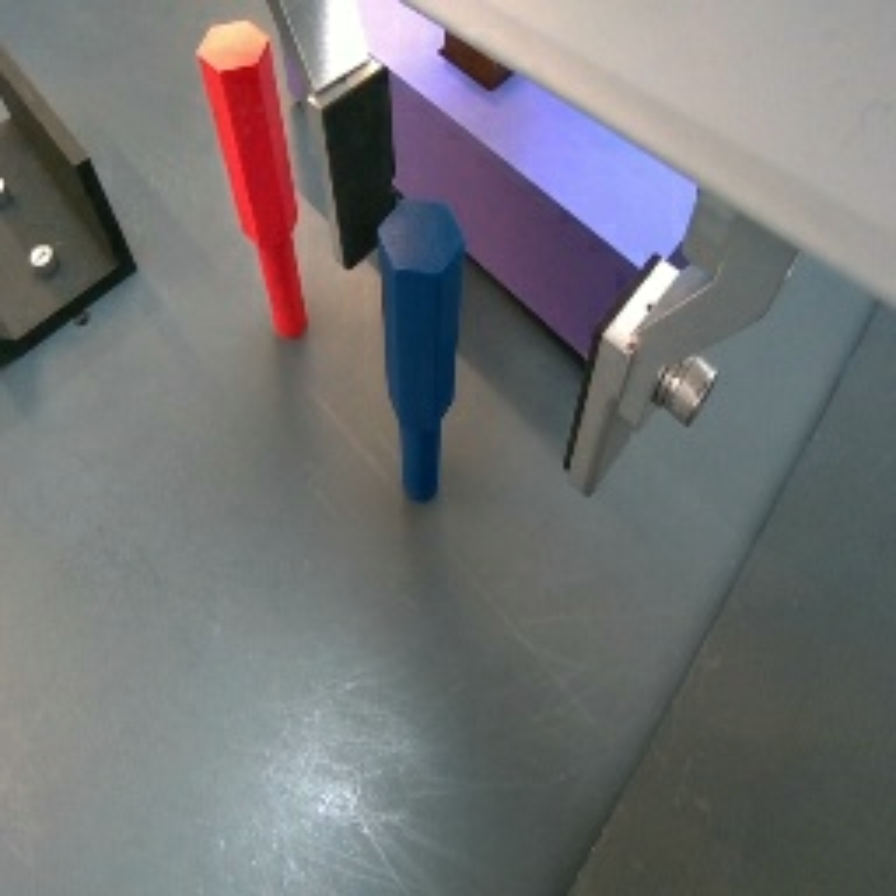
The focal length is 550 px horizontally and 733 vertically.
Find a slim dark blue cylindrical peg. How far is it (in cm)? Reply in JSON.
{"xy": [421, 243], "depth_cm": 13.9}
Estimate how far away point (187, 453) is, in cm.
22.7
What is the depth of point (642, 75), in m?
0.068
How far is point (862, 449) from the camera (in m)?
0.209
